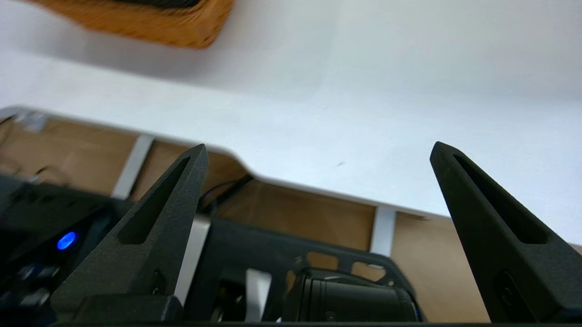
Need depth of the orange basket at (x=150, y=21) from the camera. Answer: 14.9 inches
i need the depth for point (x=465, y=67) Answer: 17.8 inches
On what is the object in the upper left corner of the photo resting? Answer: The white tabletop
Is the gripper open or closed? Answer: Open
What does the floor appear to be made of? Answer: Wood or wood-look material
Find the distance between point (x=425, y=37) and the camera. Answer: 18.5 inches
